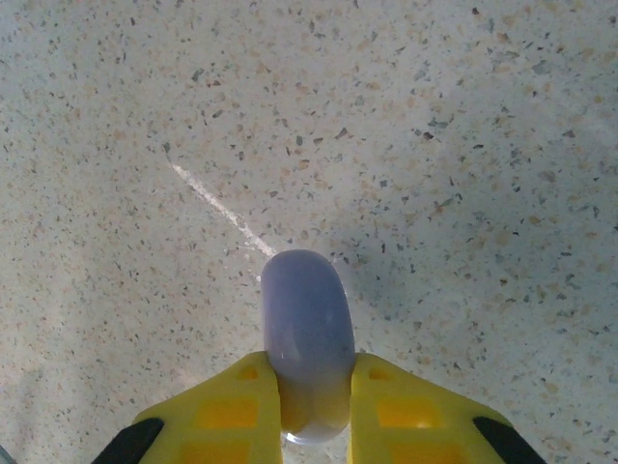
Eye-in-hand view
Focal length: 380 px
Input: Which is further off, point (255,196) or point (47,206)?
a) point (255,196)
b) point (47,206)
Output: b
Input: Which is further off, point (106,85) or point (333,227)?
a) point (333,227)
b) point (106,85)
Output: b
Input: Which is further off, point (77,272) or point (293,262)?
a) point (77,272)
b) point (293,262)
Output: a
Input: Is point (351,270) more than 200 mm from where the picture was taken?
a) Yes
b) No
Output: b
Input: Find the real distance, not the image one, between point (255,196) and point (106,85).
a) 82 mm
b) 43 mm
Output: a
